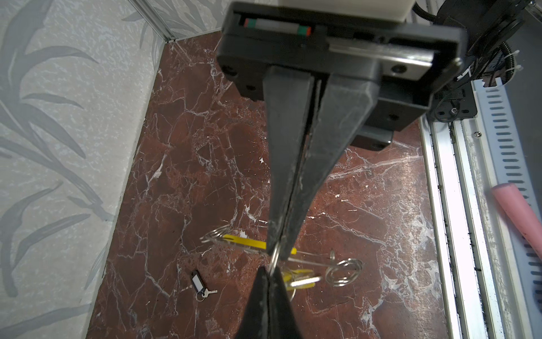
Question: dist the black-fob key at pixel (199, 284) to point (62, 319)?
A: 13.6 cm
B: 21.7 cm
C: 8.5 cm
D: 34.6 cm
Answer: D

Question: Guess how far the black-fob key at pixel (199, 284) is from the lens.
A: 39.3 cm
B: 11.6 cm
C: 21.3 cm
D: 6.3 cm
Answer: A

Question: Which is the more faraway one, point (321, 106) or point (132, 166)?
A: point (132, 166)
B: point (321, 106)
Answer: A

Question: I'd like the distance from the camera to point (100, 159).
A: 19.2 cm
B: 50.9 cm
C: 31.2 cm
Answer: B

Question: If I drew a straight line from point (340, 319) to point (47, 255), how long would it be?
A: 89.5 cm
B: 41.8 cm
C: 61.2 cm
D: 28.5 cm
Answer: C

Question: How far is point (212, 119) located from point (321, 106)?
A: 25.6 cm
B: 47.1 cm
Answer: B

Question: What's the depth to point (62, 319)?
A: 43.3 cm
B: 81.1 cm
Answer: A

